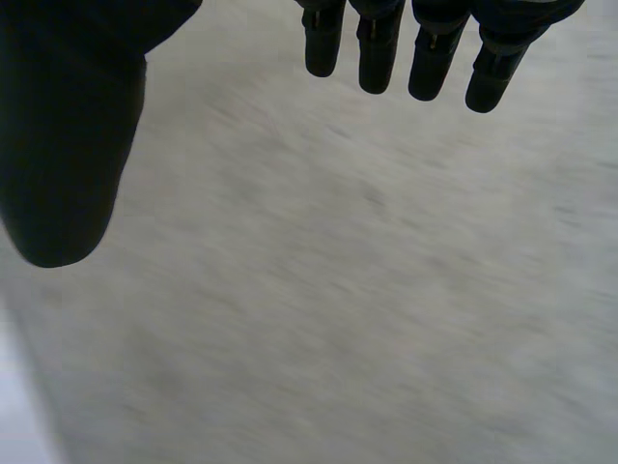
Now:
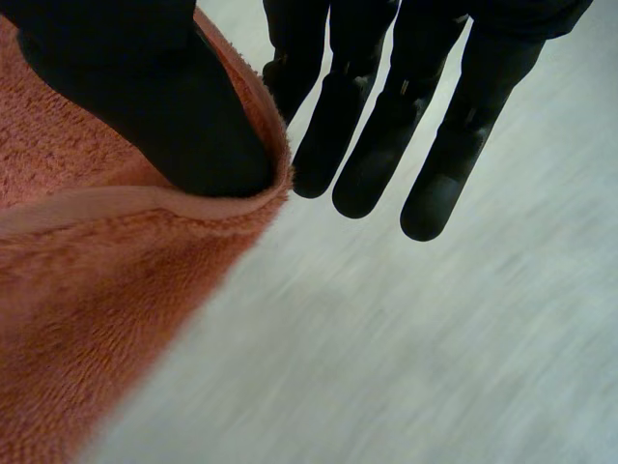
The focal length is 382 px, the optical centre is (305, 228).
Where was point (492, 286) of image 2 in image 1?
[536, 226]
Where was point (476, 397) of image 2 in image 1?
[489, 320]
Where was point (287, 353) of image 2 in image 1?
[321, 231]
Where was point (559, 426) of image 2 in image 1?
[566, 370]
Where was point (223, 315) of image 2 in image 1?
[273, 185]
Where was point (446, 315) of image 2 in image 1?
[480, 240]
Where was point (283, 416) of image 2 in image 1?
[305, 282]
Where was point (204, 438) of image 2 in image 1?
[234, 279]
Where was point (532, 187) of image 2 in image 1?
[610, 142]
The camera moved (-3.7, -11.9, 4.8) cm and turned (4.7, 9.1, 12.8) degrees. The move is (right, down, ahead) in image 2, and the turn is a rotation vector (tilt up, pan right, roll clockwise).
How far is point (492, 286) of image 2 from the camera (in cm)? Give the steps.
In image 1: (536, 226)
Lens distortion: small
With the camera's turn undone = (536, 226) rotated by (-4.7, -9.1, -12.8) degrees = (458, 215)
Disparity in y = 215 - 286 = -71 px
Pixels from centre = 215 - 228 = -13 px
Depth = (focal length * move down - pixels from centre * move ahead) / disparity = (382 * (-11.9) - (-13) * 4.8) / (-71) = (-4545.8 - (-62.4)) / (-71) = -4483.4 / (-71) = 63.1 cm
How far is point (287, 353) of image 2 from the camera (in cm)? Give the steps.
In image 1: (321, 231)
Lens distortion: small
With the camera's turn undone = (321, 231) rotated by (-4.7, -9.1, -12.8) degrees = (264, 265)
Disparity in y = 265 - 353 = -88 px
Pixels from centre = 265 - 228 = 37 px
Depth = (focal length * move down - pixels from centre * move ahead) / disparity = (382 * (-11.9) - 37 * 4.8) / (-88) = (-4545.8 - 177.6) / (-88) = -4723.4 / (-88) = 53.7 cm
